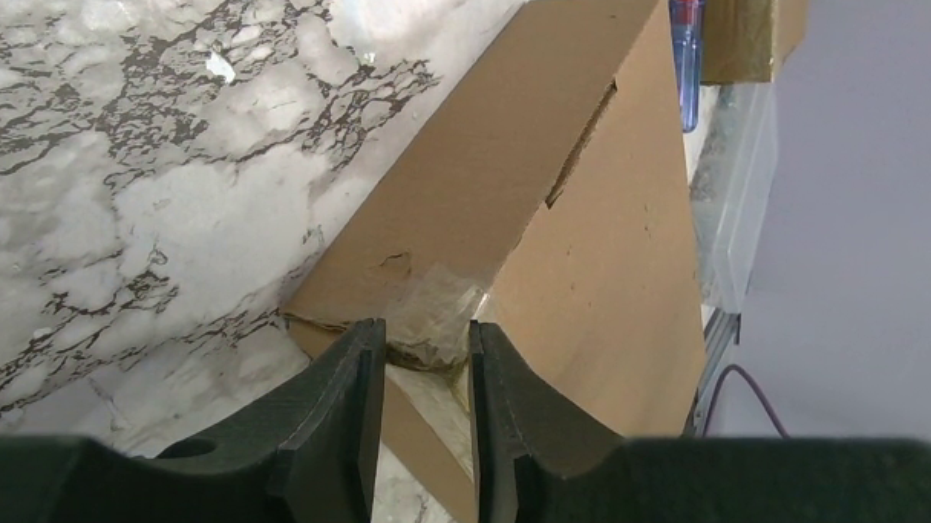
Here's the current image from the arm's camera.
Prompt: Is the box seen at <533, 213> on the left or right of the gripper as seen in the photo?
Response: Right.

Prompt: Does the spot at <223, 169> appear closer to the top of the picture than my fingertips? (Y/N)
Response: Y.

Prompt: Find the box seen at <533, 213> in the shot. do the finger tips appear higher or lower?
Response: Lower.

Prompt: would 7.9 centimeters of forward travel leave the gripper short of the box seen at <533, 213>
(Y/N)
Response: N.

